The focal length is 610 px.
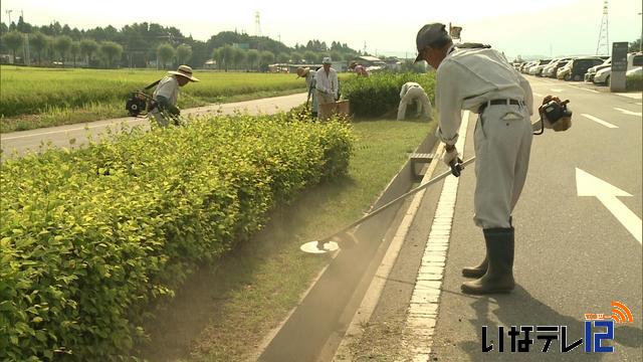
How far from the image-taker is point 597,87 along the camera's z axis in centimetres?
3203

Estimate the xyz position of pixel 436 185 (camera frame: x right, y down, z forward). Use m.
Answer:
(1.54, 0.06, 8.19)

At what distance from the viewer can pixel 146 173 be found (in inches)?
160

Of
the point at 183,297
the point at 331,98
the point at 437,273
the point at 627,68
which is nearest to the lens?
the point at 183,297

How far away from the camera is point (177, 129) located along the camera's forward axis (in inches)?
245

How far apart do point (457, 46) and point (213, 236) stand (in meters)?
2.13

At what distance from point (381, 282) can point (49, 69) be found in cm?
4967

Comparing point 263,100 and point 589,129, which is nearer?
point 589,129

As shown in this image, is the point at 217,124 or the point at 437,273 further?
the point at 217,124

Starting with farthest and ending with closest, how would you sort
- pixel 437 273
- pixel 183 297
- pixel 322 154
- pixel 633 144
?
pixel 633 144 > pixel 322 154 > pixel 437 273 > pixel 183 297

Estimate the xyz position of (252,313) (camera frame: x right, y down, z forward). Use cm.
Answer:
(-41, 80, 369)

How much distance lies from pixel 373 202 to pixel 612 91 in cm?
2592

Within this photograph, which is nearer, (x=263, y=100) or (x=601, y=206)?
(x=601, y=206)

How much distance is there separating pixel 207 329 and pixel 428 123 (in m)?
12.6

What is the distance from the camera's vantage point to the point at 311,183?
21.6 ft

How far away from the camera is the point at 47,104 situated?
20.8 meters

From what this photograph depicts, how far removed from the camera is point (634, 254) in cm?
504

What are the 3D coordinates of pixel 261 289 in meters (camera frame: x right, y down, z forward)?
(-0.40, 0.72, 4.07)

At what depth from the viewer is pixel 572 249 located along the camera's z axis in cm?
524

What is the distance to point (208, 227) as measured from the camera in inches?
149

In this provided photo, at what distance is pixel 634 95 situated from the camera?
2608 cm

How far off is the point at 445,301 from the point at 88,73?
3899 centimetres

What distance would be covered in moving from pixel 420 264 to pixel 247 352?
7.01 ft
